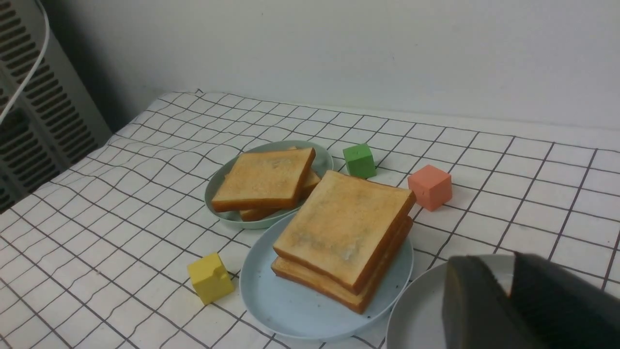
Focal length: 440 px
- Judging from the image, how far is pixel (218,234) from pixel (24,67)? Report lengths in cm. Reply in plain English.
- The distance is about 68.7 cm.
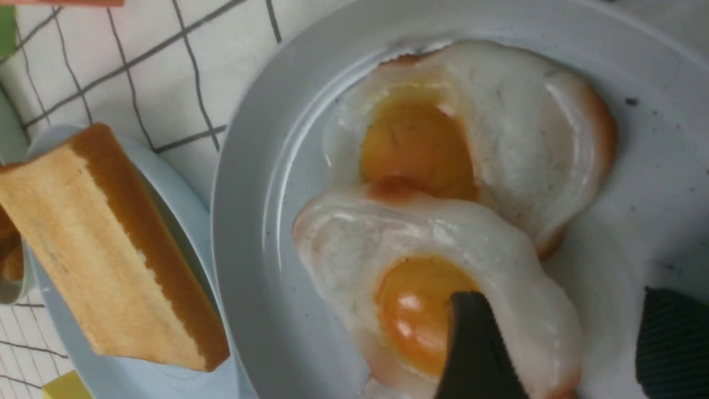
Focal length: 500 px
- Judging from the image, how far is pixel (358,276) from pixel (595,380)? Report lengths in cm. Reply in plain English.
- The distance is about 7.0 cm.
